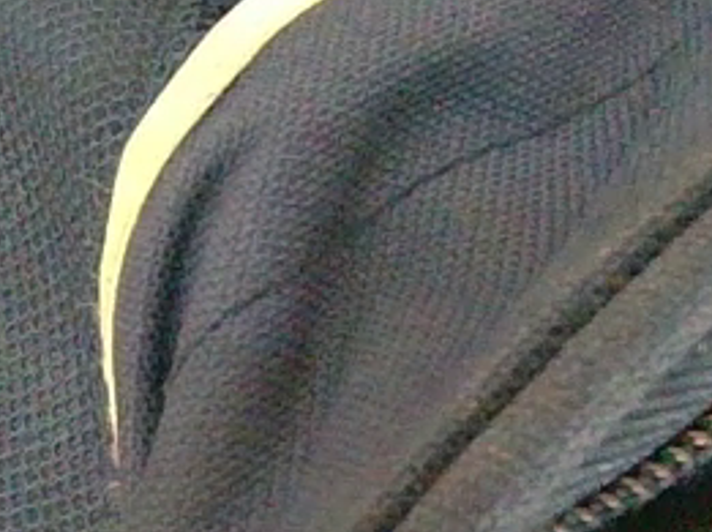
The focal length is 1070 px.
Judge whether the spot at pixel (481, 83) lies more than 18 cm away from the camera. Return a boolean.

false

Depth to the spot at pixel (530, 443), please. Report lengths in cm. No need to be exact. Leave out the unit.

6

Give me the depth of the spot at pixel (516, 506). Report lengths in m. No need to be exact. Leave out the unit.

0.06

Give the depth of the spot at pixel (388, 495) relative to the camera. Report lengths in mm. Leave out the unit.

62

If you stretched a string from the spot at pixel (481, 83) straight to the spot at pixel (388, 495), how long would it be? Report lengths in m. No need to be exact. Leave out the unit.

0.04

